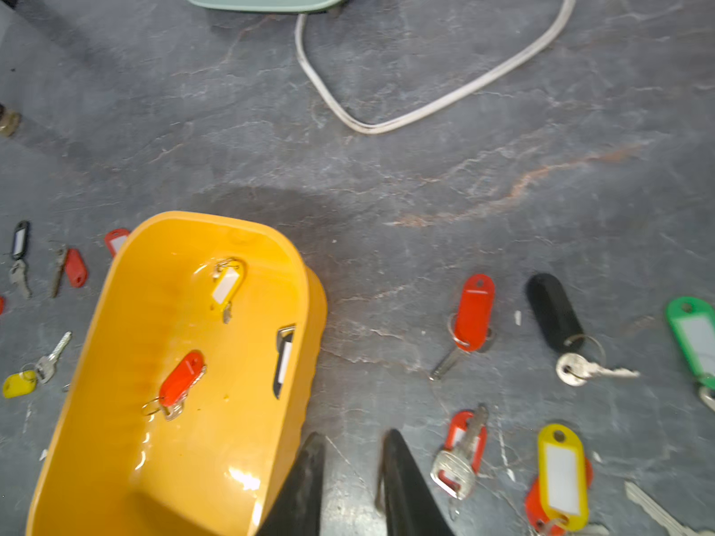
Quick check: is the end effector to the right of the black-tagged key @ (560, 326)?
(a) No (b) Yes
a
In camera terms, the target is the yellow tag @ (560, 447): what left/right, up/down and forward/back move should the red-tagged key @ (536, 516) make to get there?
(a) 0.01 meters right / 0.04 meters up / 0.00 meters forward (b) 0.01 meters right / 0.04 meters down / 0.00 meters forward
a
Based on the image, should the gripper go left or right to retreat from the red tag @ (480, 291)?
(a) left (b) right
a
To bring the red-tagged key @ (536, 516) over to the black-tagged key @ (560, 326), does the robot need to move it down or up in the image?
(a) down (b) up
b
